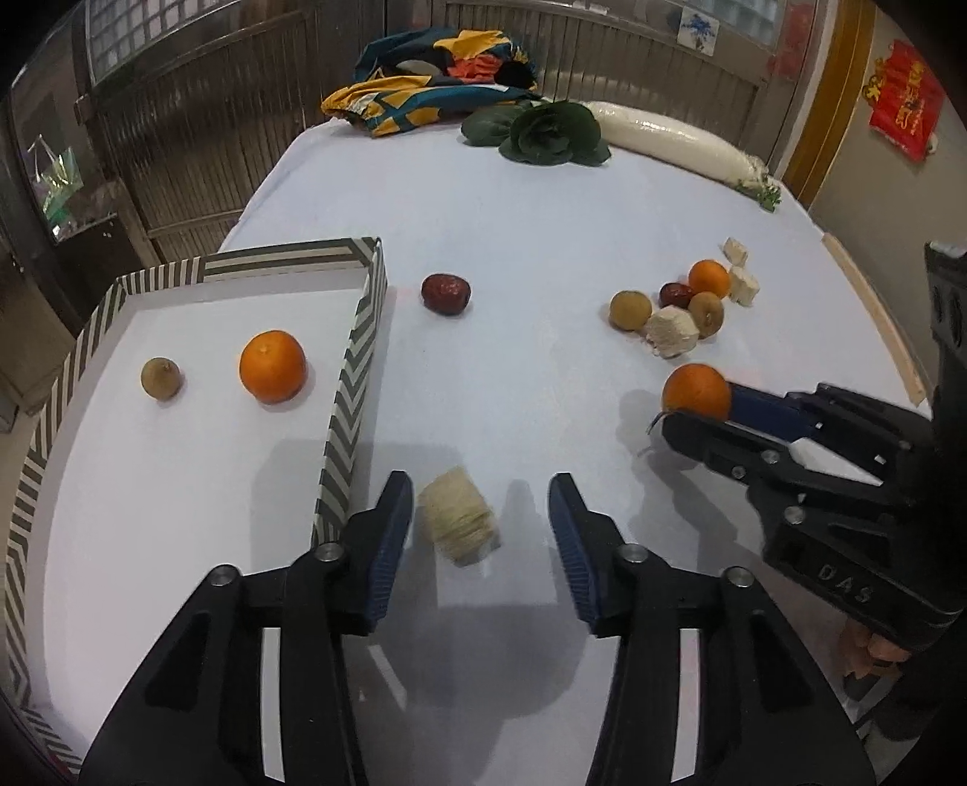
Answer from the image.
Input: Suppose a robot labels objects in order along a horizontal pass, and the orange near (695,390) gets a later label than the dark leafy vegetable near (544,133). Did it start at the right or left?
Output: left
Input: Rotate the picture 90 degrees clockwise: which edge, top or bottom, is the long white radish near (669,142) now closer to?
Output: bottom
Input: If y counts upward from the bottom of the image, does max(y of the brown longan near (161,377), y of the long white radish near (669,142)) equal the y of the brown longan near (161,377)?
Output: no
Input: Would it be false to say the red jujube near (446,292) is to the right of the long white radish near (669,142) from the camera's view?
Output: yes
Input: Suppose the long white radish near (669,142) and the brown longan near (161,377) were shifted, keeping their distances from the camera, so it looked straight through both. Which would be in front, the long white radish near (669,142) or the brown longan near (161,377)?
Output: the brown longan
Input: Starting from the centre of the picture, which direction leads toward the orange near (695,390), right or left?
Output: right
